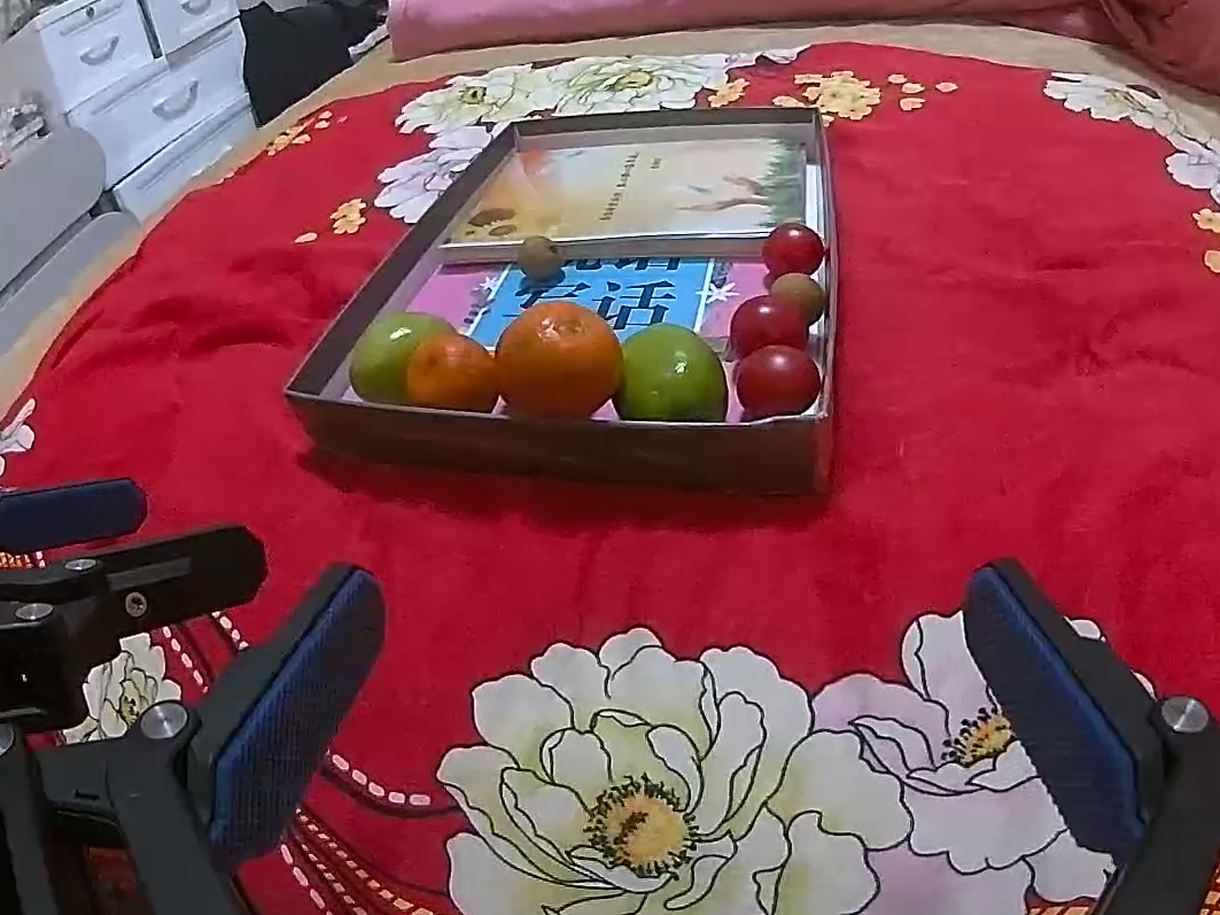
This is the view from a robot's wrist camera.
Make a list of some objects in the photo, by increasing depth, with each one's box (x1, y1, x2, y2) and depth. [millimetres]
1. orange fruit: [496, 301, 623, 418], 231 mm
2. green fruit: [614, 324, 728, 422], 244 mm
3. orange fruit: [404, 332, 499, 413], 255 mm
4. red round fruit: [733, 344, 822, 418], 258 mm
5. green fruit: [349, 311, 454, 404], 272 mm
6. red round fruit: [729, 294, 809, 357], 281 mm
7. small brown fruit: [768, 273, 827, 324], 298 mm
8. red round fruit: [761, 223, 826, 276], 332 mm
9. small brown fruit: [516, 235, 564, 282], 356 mm
10. book: [449, 135, 807, 246], 423 mm

